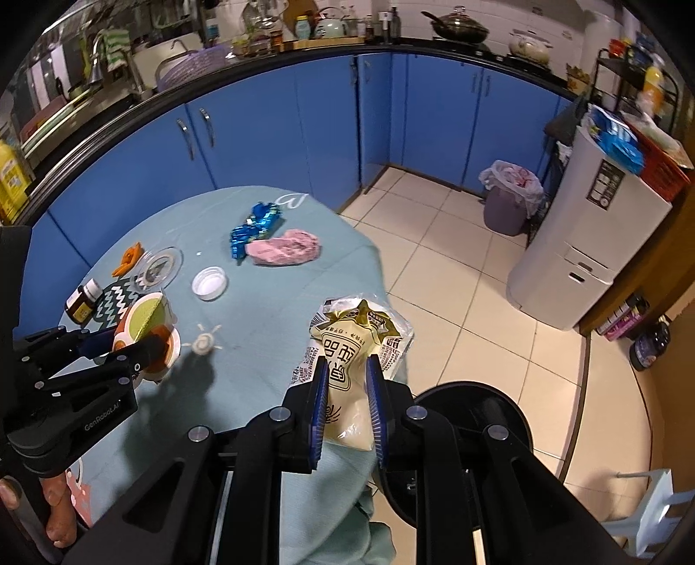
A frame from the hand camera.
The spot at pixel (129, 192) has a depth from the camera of 39.2 centimeters.
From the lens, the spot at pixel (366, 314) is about 12.6 centimeters away.
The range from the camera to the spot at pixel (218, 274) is 27.3 centimeters.
